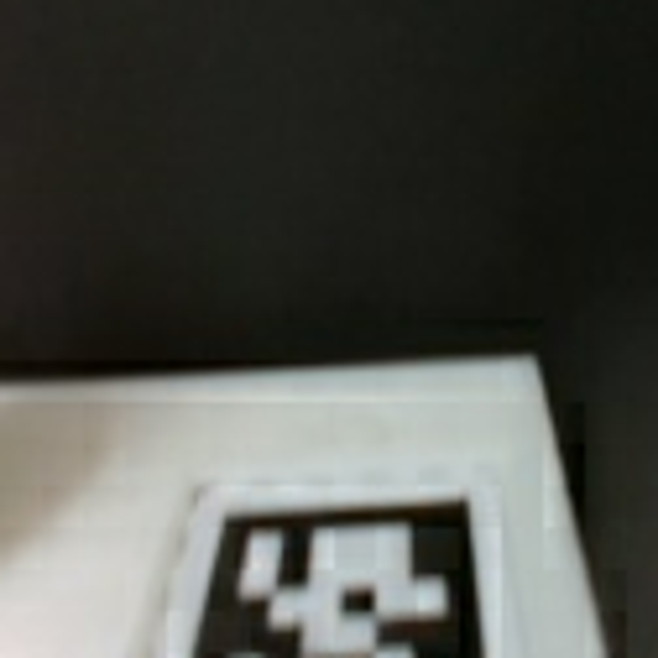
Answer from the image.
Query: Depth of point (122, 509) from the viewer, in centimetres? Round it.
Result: 7 centimetres.
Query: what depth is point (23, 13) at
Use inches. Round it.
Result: 3 inches.
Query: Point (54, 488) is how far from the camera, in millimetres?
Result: 75 millimetres.
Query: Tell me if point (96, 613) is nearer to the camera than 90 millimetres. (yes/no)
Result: Yes.
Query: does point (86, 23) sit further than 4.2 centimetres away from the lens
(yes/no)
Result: Yes.
